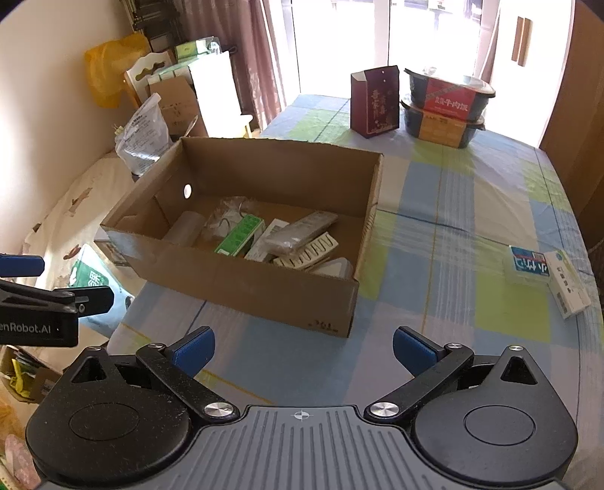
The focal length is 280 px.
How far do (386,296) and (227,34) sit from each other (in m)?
1.905

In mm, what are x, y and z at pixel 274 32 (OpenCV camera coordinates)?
(-157, -1343, 1245)

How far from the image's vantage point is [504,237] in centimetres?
40.9

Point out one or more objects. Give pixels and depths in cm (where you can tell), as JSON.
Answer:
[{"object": "blue-and-white pack", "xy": [529, 265], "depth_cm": 33.6}, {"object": "white box", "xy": [570, 287]}]

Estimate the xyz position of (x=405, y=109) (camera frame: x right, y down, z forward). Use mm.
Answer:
(244, -356, 560)

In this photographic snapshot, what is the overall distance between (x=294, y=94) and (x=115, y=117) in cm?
120.6

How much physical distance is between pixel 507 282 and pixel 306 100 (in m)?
0.714

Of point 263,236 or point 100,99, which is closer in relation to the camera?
point 263,236

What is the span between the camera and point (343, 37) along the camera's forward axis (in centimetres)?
136.4

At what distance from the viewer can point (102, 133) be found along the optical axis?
1.237 meters

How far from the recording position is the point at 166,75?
3.085ft

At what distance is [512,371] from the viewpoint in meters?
0.070

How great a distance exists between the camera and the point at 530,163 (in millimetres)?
536

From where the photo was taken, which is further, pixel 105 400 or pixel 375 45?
pixel 375 45

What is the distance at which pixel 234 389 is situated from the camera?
0.307 meters

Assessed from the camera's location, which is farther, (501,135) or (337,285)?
(501,135)

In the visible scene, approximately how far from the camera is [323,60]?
61.58 inches

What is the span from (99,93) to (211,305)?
1445 millimetres
